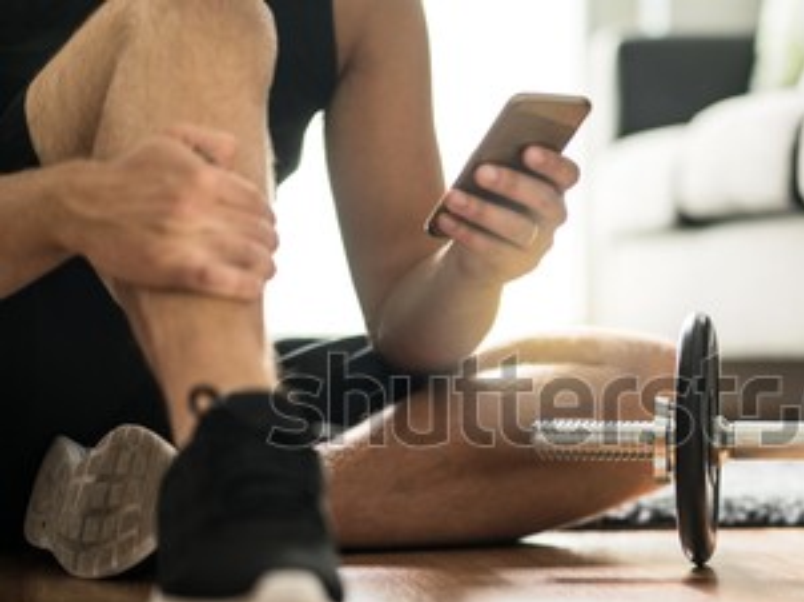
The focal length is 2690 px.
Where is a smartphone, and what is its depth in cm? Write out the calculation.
Location: (517, 139)
Edges: (424, 222), (581, 97)
Size in the image = sqrt((581 - 424)^2 + (222 - 97)^2) = 201 px
Actual size ≈ 13.3 cm
Depth = focal length * actual size / size in the image = 2690 * 13.3 / 201 = 178.0 cm
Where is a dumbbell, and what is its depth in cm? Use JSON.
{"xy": [720, 438], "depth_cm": 181.8}
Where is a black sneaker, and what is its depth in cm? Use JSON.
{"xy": [246, 536], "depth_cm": 142.8}
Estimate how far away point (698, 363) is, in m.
1.759
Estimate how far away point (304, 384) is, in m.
2.055
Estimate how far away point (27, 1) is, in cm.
191.3
